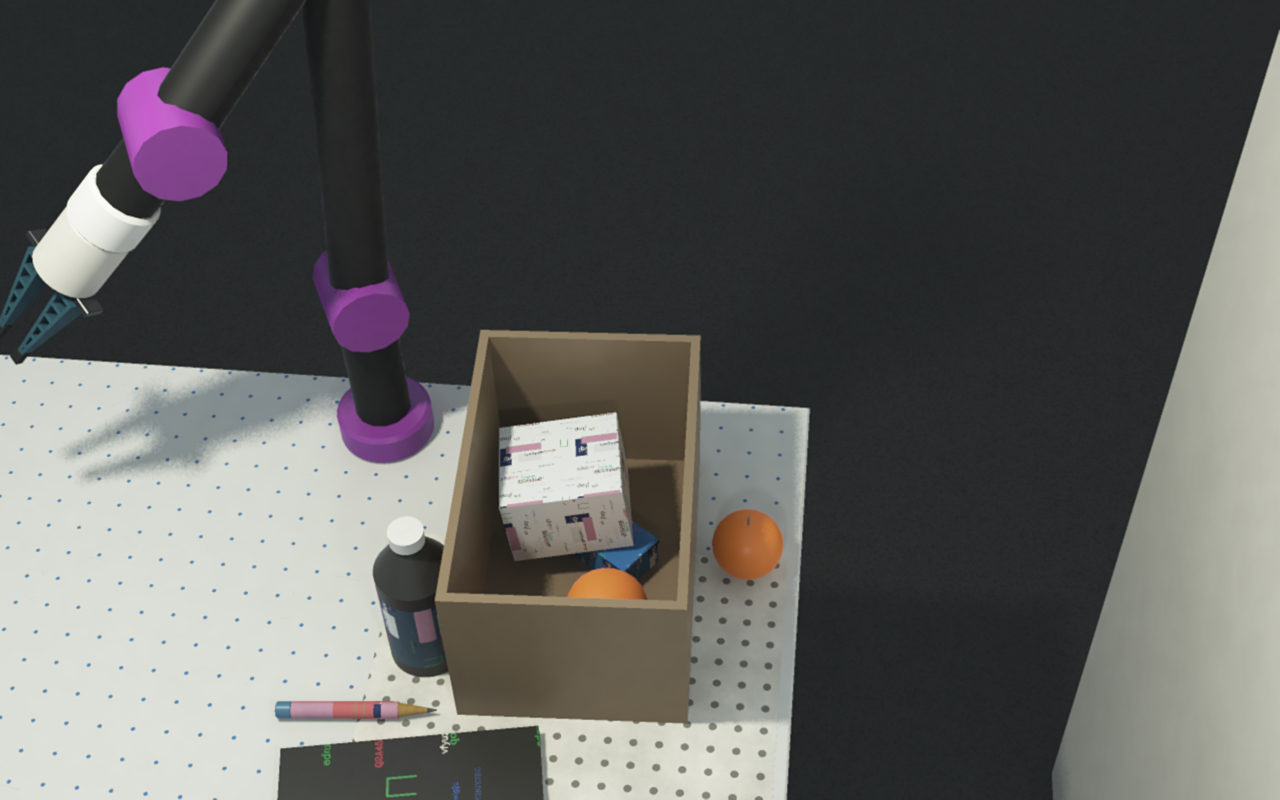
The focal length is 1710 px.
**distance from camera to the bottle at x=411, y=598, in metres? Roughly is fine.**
~1.4 m

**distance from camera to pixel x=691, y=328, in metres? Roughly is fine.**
~2.7 m

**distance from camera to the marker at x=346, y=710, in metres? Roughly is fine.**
~1.5 m

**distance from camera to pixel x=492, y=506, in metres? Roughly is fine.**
~1.6 m

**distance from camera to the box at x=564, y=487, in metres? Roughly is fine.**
~1.5 m

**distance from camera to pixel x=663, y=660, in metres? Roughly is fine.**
~1.4 m

